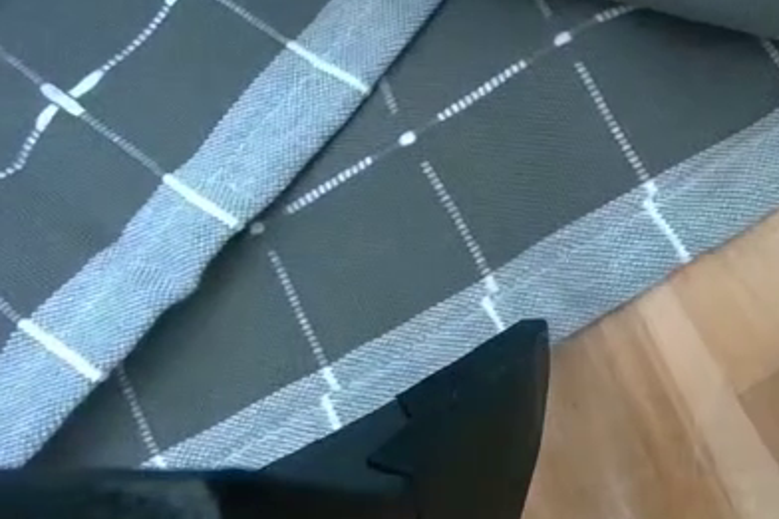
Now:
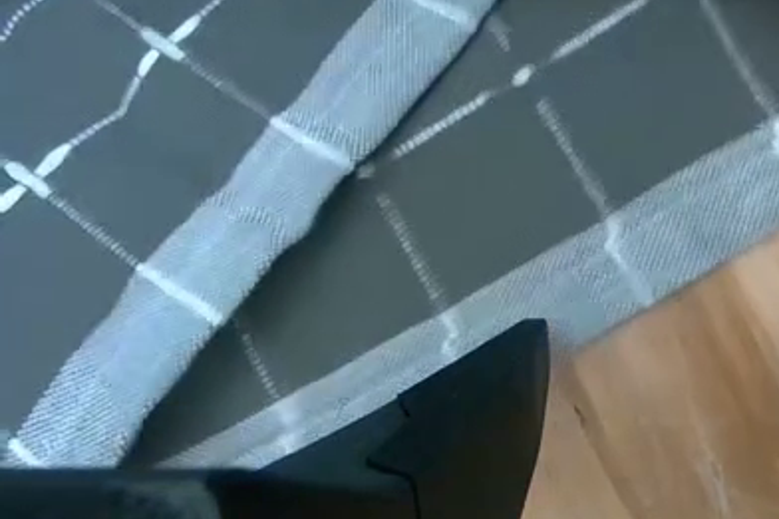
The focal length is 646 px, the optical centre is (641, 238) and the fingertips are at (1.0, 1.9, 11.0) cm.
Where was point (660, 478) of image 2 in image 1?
out of view
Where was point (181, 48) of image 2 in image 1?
[81, 103]
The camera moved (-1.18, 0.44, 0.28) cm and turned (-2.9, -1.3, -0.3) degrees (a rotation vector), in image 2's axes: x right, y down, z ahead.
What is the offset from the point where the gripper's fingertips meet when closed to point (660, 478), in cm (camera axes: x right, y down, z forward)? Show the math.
Match in image 1: out of view, so can't triangulate
Depth ≈ 10.6 cm
Right of the camera = (x − centre x) × depth / focal length = (660 − 641) × 10.6 / 646 = 0.3 cm
Down from the camera = (y − centre y) × depth / focal length = (478 − 238) × 10.6 / 646 = 3.9 cm
Offset = (right, down, depth) − fingertips = (0.3, 3.9, 10.6) − (1.0, 1.9, 11.0) = (-0.7, 2.0, -0.4) cm
If I closed now, would that point be between the fingertips? no
